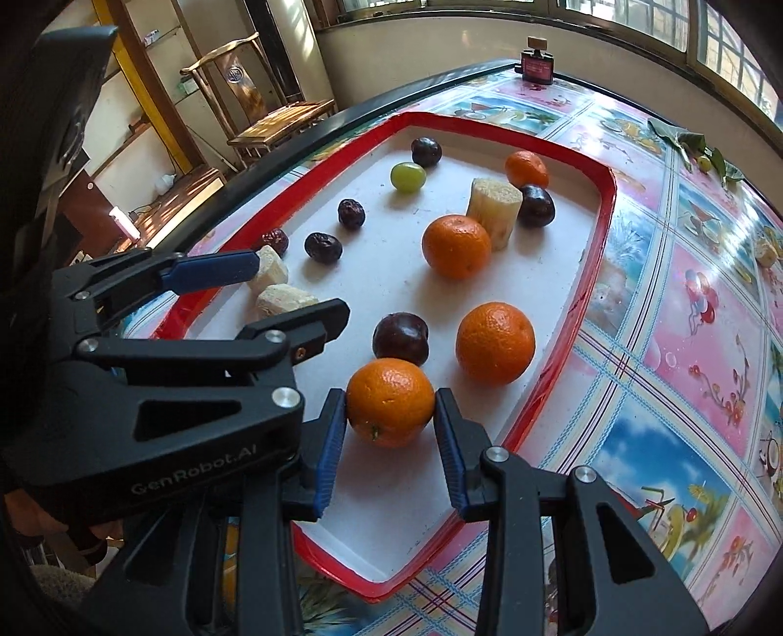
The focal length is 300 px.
Question: Let's figure out how wide the round orange at column 455, row 243 is. I need it in centimetres.
Answer: approx. 3.4cm

Question: Next, the distance between the round orange at column 455, row 243 and the dark plum at column 401, row 336. I need it in centimetres.
Answer: approx. 5.3cm

Question: What's farther from the viewpoint: the dark plum at column 401, row 336 or the green grape at column 409, row 177?
Answer: the green grape

